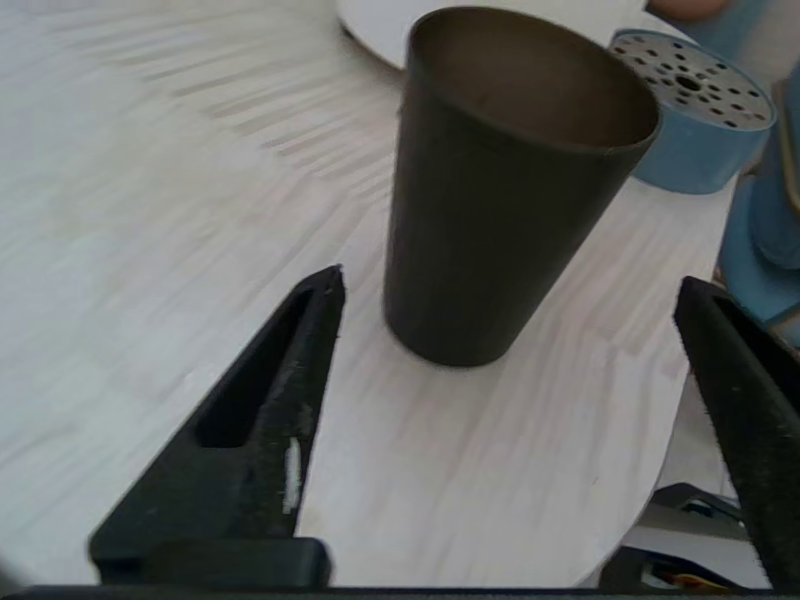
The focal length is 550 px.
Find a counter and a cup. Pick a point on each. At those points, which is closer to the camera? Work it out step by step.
Counter: pixel (95, 209), depth ≈ 24.6 cm
Cup: pixel (502, 192), depth ≈ 15.5 cm
Comparison: 15.5 < 24.6
Closer: cup
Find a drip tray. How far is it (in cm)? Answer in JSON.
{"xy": [694, 125], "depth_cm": 32.6}
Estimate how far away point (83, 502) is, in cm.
16.7
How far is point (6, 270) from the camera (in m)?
0.21
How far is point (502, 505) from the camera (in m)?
0.20
